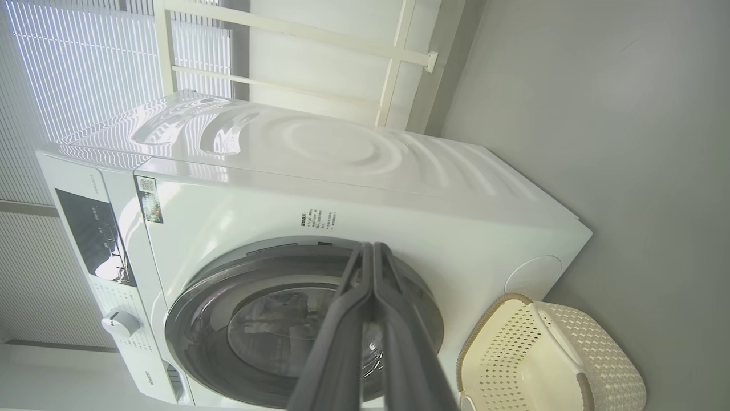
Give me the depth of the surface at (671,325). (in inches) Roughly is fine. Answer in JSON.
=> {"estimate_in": 14}
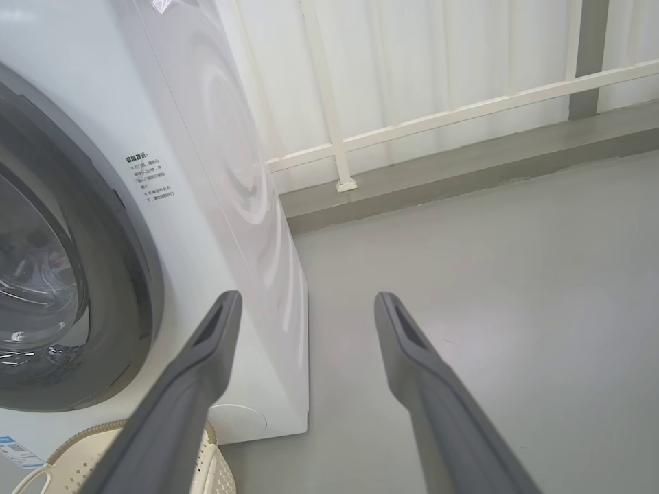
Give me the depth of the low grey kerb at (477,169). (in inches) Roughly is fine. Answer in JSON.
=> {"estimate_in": 48}
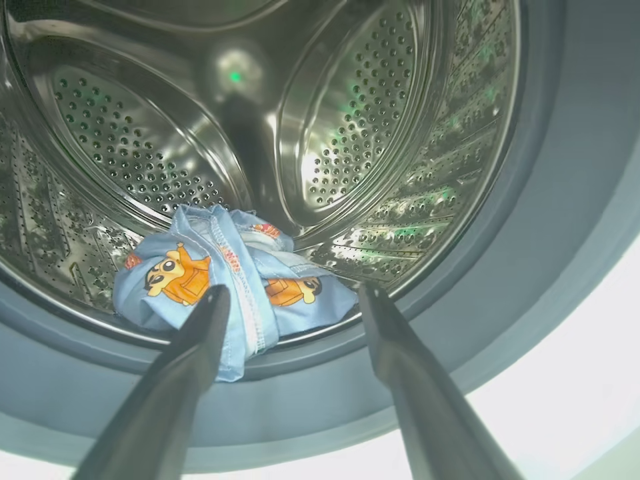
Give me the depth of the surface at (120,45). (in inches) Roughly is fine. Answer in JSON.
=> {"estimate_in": 14}
